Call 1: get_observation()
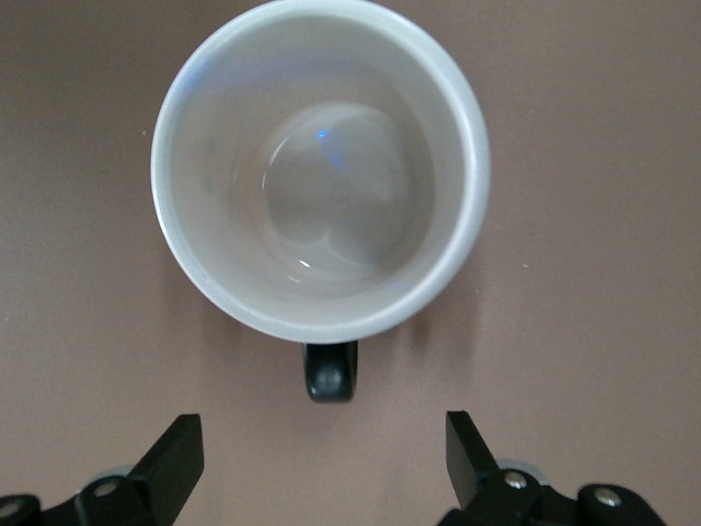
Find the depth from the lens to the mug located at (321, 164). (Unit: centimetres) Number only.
20.3
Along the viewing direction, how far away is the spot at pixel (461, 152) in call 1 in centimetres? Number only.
12.4
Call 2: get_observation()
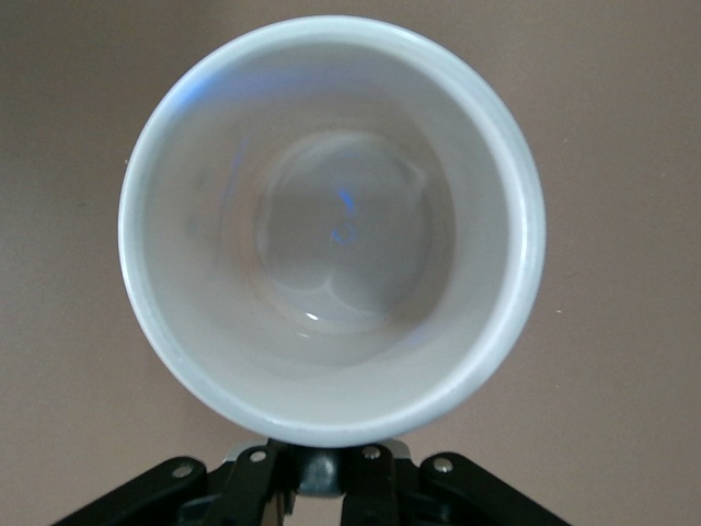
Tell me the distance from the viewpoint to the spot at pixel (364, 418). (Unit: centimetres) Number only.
9.9
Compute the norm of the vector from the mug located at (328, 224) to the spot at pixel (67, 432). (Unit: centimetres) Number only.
15.1
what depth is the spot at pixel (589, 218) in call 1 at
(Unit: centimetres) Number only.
20.0
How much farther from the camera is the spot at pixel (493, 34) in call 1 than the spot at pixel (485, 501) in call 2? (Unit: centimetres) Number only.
9.8
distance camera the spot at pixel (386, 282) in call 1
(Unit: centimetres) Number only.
15.7
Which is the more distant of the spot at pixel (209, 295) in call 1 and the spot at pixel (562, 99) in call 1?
spot at pixel (562, 99) in call 1
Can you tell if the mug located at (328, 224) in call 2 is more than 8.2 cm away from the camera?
yes
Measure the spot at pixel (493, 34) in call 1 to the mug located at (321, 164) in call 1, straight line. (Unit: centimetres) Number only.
9.9
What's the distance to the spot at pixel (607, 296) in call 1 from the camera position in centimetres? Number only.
20.3
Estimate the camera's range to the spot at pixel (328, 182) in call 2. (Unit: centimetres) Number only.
17.4
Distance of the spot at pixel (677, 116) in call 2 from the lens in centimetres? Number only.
17.2
